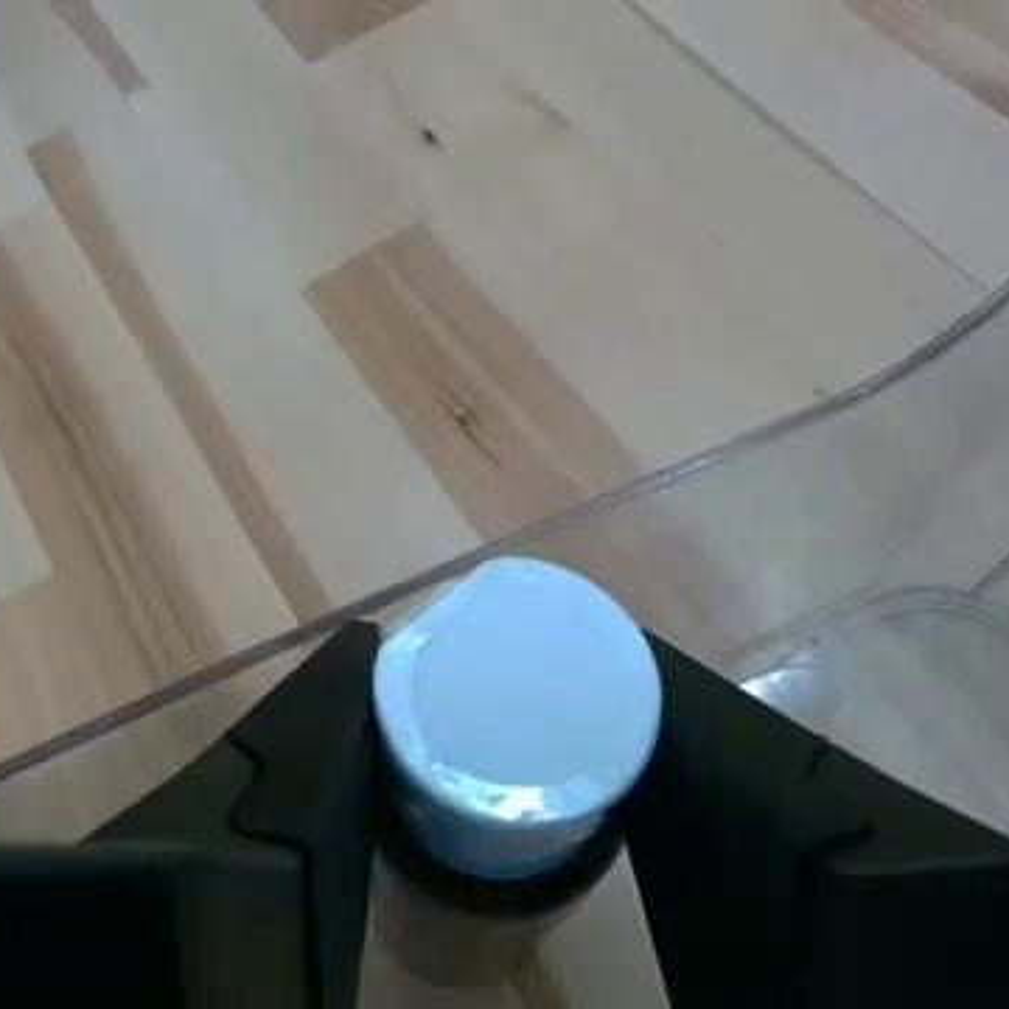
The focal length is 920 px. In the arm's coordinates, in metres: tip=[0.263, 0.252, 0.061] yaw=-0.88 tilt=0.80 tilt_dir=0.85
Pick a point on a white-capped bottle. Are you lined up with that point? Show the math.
White-capped bottle: at (514, 699)
Spot straight below the gripper: (497, 661)
Gap right in the image ≈ 0.003 m
Gap up in the image ≈ -0.010 m
Image right, in the arm's axes = (cos(yaw), sin(yaw)) = (cos(-0.88), sin(-0.88)) = (0.637, -0.771)
Image up, in the arm's axes = (-sin(yaw), cos(yaw)) = (0.771, 0.637)
Move = gap right × image right + gap up × image up = 0.003 × (0.637, -0.771) + (-0.010) × (0.771, 0.637) = (-0.006, -0.009) m
Target = tip + move = (0.263, 0.252) + (-0.006, -0.009) = (0.257, 0.243) m
Distance to move = √((-0.006)² + (-0.009)²) = 0.011 m
Lined up (within 0.02 m)? 0.011 < 0.02, so yes
